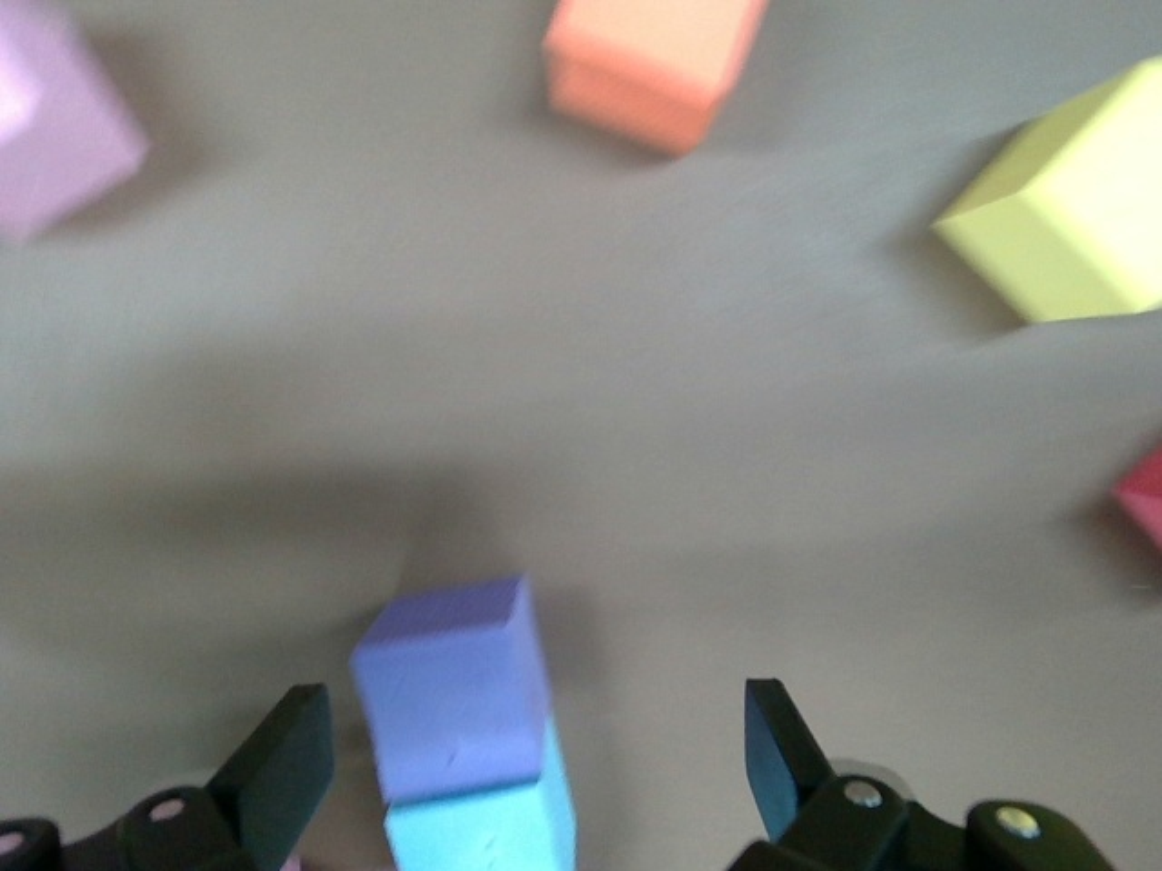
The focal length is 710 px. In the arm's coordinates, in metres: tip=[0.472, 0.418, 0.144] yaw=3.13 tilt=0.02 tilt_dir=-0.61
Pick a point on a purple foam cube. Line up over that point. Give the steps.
Purple foam cube: at (449, 663)
Where the gripper would land: (564, 540)
Offset right in the picture ≈ -0.041 m
Offset up in the picture ≈ -0.030 m
Picture right, in the arm's axes = (cos(yaw), sin(yaw)) = (cos(3.13), sin(3.13)) = (-1.000, 0.012)
Picture up, in the arm's axes = (-sin(yaw), cos(yaw)) = (-0.012, -1.000)
Move = offset right × picture right + offset up × picture up = -0.041 × (-1.000, 0.012) + (-0.030) × (-0.012, -1.000) = (0.041, 0.030) m
New position = tip + move = (0.472, 0.418) + (0.041, 0.030) = (0.513, 0.448) m
Length of the move = √(0.041² + 0.030²) = 0.051 m
Already lined up (within 0.02 m)? 0.051 ≥ 0.02, so no
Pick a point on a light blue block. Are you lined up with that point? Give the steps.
Light blue block: at (514, 826)
Where the gripper would land: (564, 540)
Offset right in the picture ≈ -0.018 m
Offset up in the picture ≈ -0.094 m
Picture right, in the arm's axes = (cos(yaw), sin(yaw)) = (cos(3.13), sin(3.13)) = (-1.000, 0.012)
Picture up, in the arm's axes = (-sin(yaw), cos(yaw)) = (-0.012, -1.000)
Move = offset right × picture right + offset up × picture up = -0.018 × (-1.000, 0.012) + (-0.094) × (-0.012, -1.000) = (0.019, 0.094) m
New position = tip + move = (0.472, 0.418) + (0.019, 0.094) = (0.491, 0.512) m
Length of the move = √(0.019² + 0.094²) = 0.096 m
Lined up (within 0.02 m)? 0.096 ≥ 0.02, so no
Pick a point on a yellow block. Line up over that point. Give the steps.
Yellow block: at (1059, 225)
Where the gripper would land: (564, 540)
Offset right in the picture ≈ 0.174 m
Offset up in the picture ≈ 0.123 m
Picture right, in the arm's axes = (cos(yaw), sin(yaw)) = (cos(3.13), sin(3.13)) = (-1.000, 0.012)
Picture up, in the arm's axes = (-sin(yaw), cos(yaw)) = (-0.012, -1.000)
Move = offset right × picture right + offset up × picture up = 0.174 × (-1.000, 0.012) + 0.123 × (-0.012, -1.000) = (-0.175, -0.121) m
New position = tip + move = (0.472, 0.418) + (-0.175, -0.121) = (0.297, 0.297) m
Length of the move = √((-0.175)² + (-0.121)²) = 0.213 m
Already lined up (within 0.02 m)? 0.213 ≥ 0.02, so no
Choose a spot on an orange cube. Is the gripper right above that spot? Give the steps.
Orange cube: at (647, 71)
Where the gripper would land: (564, 540)
Offset right in the picture ≈ 0.031 m
Offset up in the picture ≈ 0.172 m
Picture right, in the arm's axes = (cos(yaw), sin(yaw)) = (cos(3.13), sin(3.13)) = (-1.000, 0.012)
Picture up, in the arm's axes = (-sin(yaw), cos(yaw)) = (-0.012, -1.000)
Move = offset right × picture right + offset up × picture up = 0.031 × (-1.000, 0.012) + 0.172 × (-0.012, -1.000) = (-0.033, -0.172) m
New position = tip + move = (0.472, 0.418) + (-0.033, -0.172) = (0.439, 0.246) m
Length of the move = √((-0.033)² + (-0.172)²) = 0.175 m
Lined up (within 0.02 m)? 0.175 ≥ 0.02, so no
